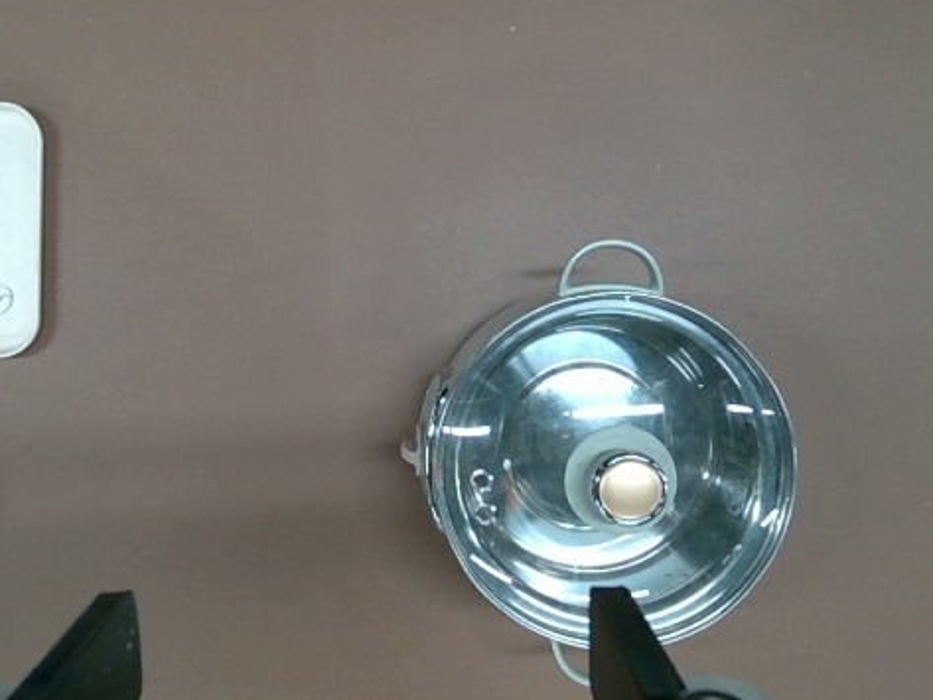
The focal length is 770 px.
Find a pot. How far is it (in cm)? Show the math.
Position in the image: (604, 440)
Edge pixels: (467, 576), (750, 355)
Size in pixels = √((750 − 467)² + (576 − 355)²) = 359 px
Real size ≈ 23.7 cm
Distance from the camera = focal length × real size ÷ size in pixels = 770 × 23.7 ÷ 359 = 50.8 cm
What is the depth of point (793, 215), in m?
0.631
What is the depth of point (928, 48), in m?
0.626
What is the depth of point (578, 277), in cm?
64.0
